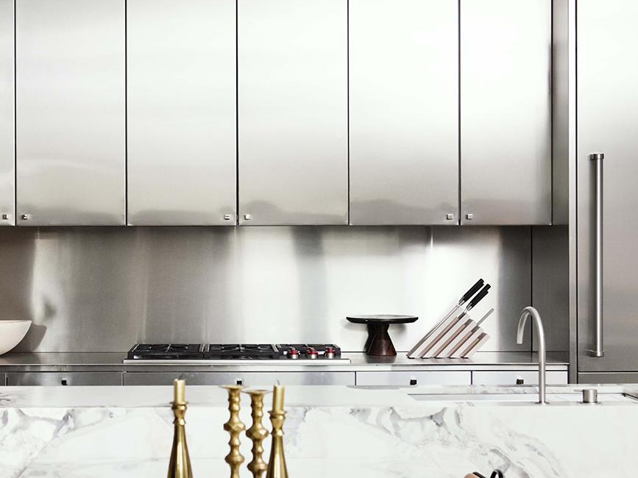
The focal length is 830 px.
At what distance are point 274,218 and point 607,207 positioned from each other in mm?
1469

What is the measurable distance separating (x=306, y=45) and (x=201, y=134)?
640mm

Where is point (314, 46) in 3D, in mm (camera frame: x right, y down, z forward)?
(-27, -892, 3928)

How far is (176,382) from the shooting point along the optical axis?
5.13 ft

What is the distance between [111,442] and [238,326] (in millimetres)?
2008

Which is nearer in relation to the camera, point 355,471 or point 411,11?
point 355,471

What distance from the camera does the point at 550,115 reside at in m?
4.04

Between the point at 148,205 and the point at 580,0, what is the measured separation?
84.1 inches

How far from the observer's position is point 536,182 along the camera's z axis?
402 cm

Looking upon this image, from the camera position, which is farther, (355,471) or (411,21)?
(411,21)

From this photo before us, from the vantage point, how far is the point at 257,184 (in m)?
3.89

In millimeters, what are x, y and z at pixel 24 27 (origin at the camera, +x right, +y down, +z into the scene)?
(-1362, -982, 3764)

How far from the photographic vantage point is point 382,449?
2343 mm

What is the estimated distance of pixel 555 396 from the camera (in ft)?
8.88

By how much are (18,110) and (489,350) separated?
2.60m

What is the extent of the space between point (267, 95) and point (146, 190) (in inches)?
28.1

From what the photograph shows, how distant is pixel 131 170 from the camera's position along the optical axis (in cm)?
381

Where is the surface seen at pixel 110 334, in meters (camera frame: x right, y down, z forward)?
(-1.06, 0.48, 4.13)

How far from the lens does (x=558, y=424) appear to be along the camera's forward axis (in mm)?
2387

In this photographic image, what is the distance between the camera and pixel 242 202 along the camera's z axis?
3.89 metres

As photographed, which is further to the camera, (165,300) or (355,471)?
(165,300)
